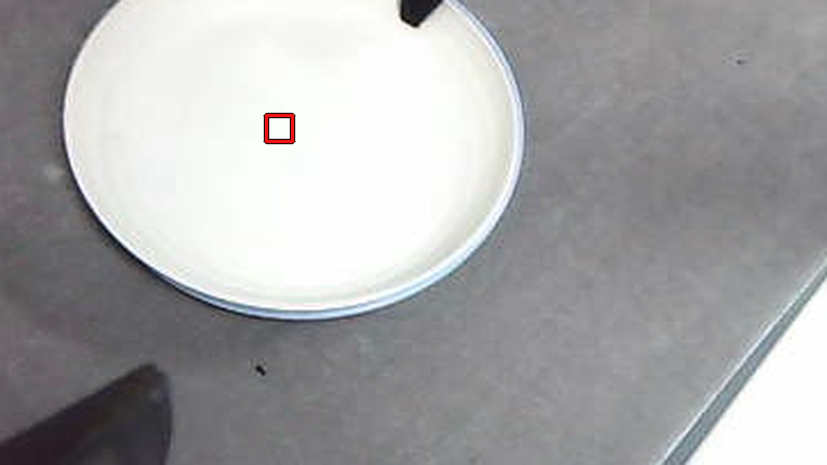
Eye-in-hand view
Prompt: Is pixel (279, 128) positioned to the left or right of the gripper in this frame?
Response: Left

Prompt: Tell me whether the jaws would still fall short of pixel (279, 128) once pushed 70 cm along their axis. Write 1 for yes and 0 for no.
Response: 0

